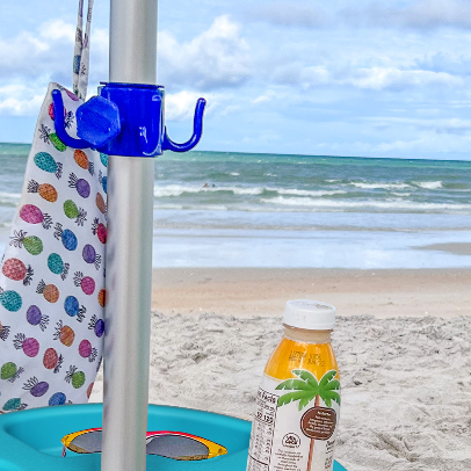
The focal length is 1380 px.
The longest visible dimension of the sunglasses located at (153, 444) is 12.8cm.
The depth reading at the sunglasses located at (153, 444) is 108.1cm.
